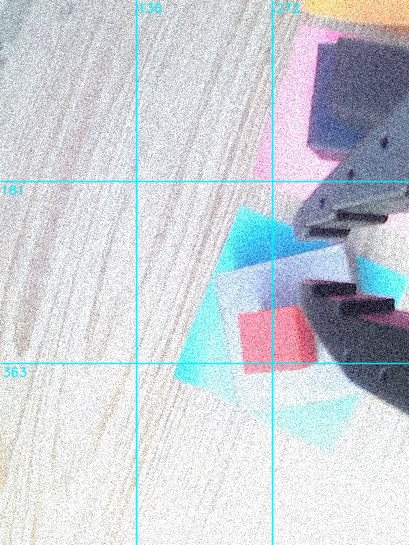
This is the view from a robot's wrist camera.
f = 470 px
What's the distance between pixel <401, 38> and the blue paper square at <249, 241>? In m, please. 0.188 m
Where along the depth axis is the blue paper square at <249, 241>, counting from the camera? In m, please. 0.316 m
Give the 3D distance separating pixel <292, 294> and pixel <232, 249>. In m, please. 0.067 m
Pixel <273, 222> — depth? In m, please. 0.310 m
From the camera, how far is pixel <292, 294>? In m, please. 0.269 m
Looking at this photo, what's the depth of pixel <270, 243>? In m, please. 0.309 m
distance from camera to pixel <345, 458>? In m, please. 0.280 m
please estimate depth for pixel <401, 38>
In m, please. 0.271 m
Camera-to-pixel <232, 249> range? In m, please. 0.322 m
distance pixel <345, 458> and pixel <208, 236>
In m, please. 0.182 m
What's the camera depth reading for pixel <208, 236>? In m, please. 0.335 m
